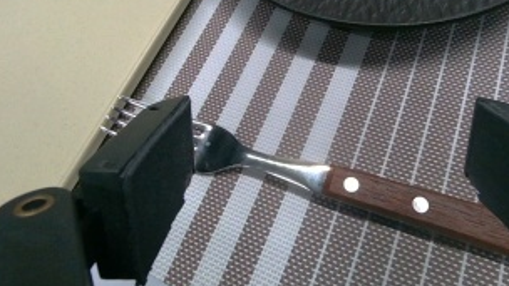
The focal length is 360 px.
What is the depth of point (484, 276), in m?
0.136
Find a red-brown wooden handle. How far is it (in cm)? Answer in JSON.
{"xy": [457, 218], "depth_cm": 13.5}
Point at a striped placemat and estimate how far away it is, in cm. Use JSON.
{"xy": [347, 99], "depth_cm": 17.5}
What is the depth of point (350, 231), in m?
0.149
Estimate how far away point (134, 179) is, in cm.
6.6
